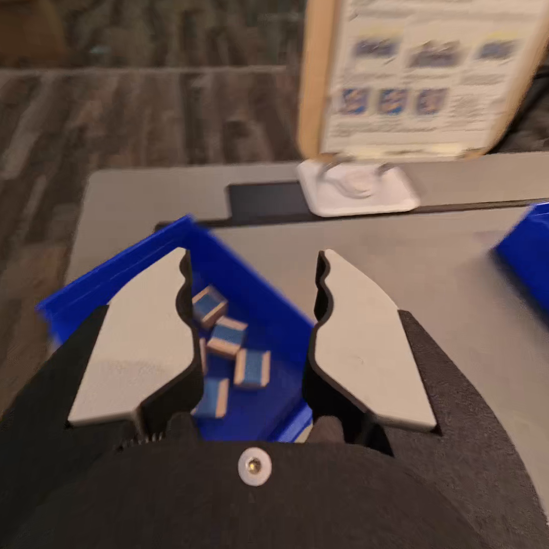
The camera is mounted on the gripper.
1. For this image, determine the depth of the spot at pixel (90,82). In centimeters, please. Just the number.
209.0
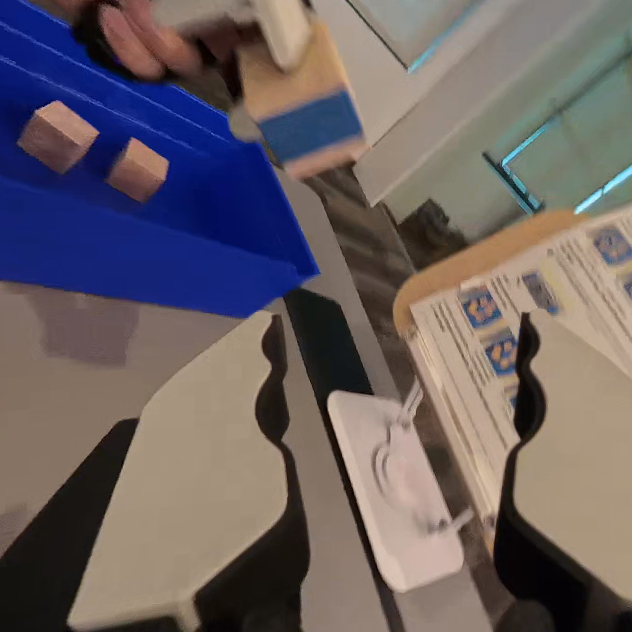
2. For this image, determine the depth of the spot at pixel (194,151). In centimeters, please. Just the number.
60.4
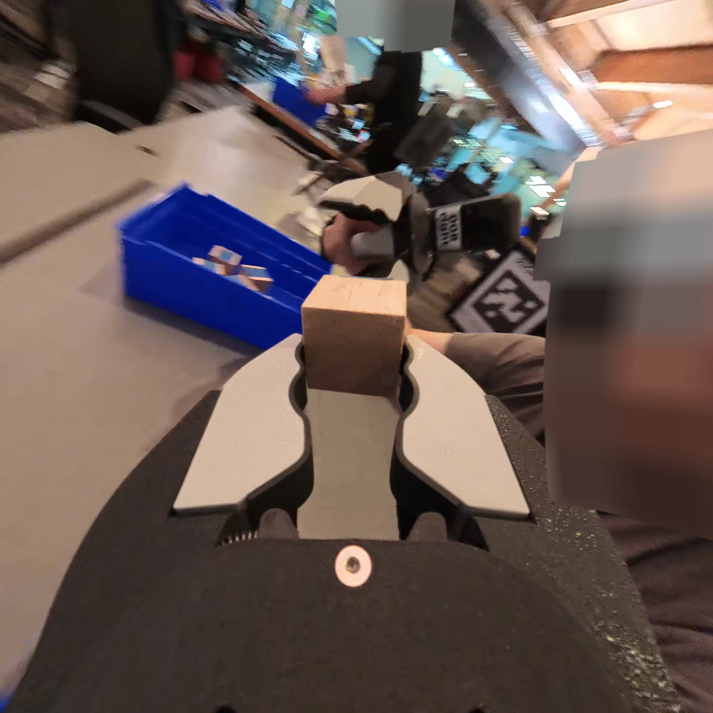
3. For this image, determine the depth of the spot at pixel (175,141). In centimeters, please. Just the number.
87.4
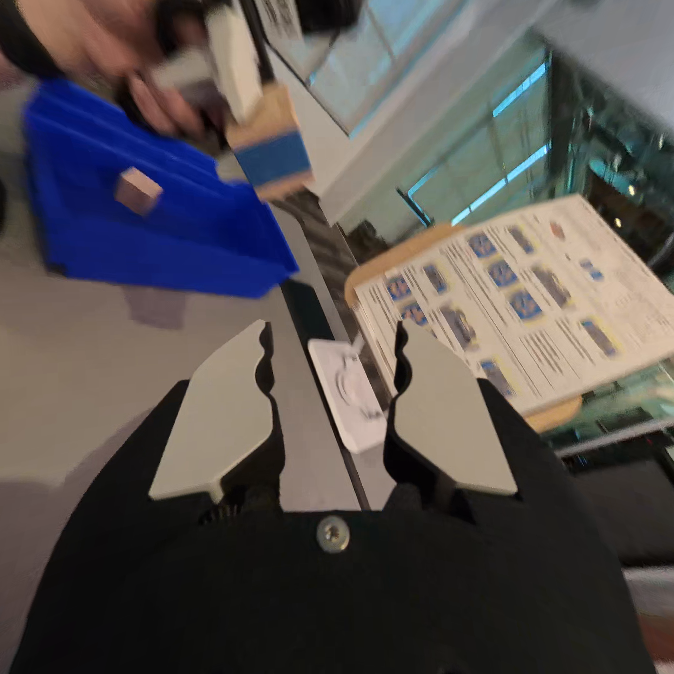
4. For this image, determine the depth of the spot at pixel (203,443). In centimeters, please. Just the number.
7.1
